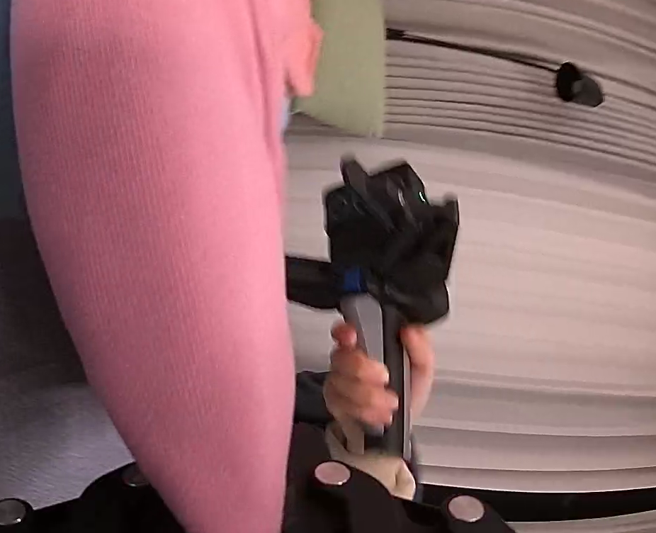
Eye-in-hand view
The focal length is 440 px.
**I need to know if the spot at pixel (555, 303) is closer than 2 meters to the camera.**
Yes.

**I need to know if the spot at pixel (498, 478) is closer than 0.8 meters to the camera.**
No.

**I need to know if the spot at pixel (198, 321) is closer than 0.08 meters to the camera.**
Yes.

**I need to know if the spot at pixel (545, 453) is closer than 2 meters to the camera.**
Yes.

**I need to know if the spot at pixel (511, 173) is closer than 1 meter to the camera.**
No.

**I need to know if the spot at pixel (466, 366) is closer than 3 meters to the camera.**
Yes.

